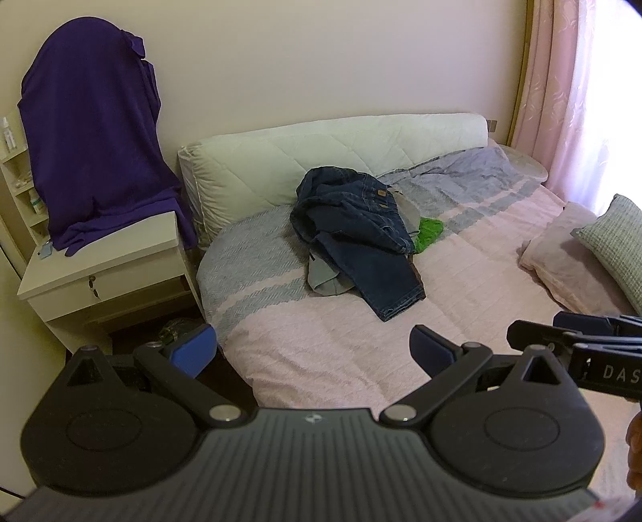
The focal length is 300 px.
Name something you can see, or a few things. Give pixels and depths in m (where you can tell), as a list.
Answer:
- grey garment (325, 277): 0.712 m
- white nightstand (100, 277): 0.704 m
- bed (321, 353): 0.614 m
- white quilted headboard cushion (333, 153): 0.954 m
- purple garment (96, 133): 0.609 m
- pink curtain (570, 100)

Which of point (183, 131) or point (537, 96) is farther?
point (537, 96)

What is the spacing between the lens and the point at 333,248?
2.327 ft

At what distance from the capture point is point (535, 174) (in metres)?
1.24

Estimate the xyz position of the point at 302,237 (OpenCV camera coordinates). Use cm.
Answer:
(-3.7, -6.8, 75.8)

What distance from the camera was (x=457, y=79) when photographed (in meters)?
1.13

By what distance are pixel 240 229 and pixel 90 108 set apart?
0.60 m

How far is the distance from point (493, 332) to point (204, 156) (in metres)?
0.93

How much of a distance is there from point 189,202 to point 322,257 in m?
0.49

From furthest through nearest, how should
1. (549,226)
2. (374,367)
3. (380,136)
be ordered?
(380,136) > (549,226) > (374,367)

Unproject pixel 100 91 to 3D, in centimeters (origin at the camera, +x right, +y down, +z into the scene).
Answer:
(-58.4, -46.6, 55.1)

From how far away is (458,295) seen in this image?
753 mm

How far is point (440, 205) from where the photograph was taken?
0.99 m

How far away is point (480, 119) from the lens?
124.6 centimetres

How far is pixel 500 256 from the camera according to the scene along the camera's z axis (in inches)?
33.44

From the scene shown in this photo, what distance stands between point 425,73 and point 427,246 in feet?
2.62

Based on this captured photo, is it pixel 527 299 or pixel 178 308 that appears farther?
pixel 178 308

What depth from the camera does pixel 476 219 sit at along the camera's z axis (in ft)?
3.15
